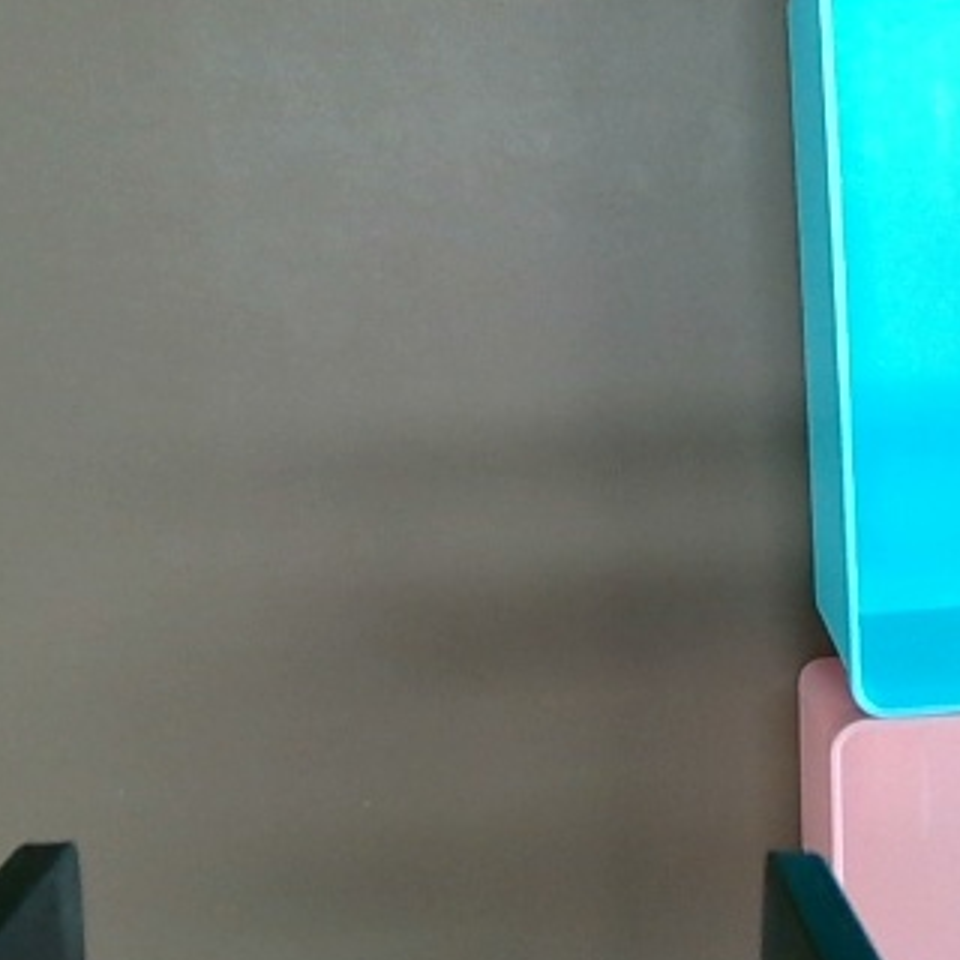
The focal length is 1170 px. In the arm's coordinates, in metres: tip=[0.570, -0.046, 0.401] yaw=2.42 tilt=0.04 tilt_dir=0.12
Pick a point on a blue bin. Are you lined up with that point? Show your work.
Blue bin: pixel (835, 334)
Where the gripper would land: (503, 460)
Error right in the image: about 0.135 m
Error up in the image: about 0.063 m
Image right, in the arm's axes = (cos(yaw), sin(yaw)) = (cos(2.42), sin(2.42)) = (-0.751, 0.661)
Image up, in the arm's axes = (-sin(yaw), cos(yaw)) = (-0.661, -0.751)
Move = error right * image right + error up * image up = 0.135 * (-0.751, 0.661) + 0.063 * (-0.661, -0.751) = (-0.143, 0.042) m
New position = tip + move = (0.570, -0.046) + (-0.143, 0.042) = (0.427, -0.004) m
Length of the move = sqrt((-0.143)^2 + 0.042^2) = 0.149 m
Lined up (within 0.02 m)? 0.149 >= 0.02, so no
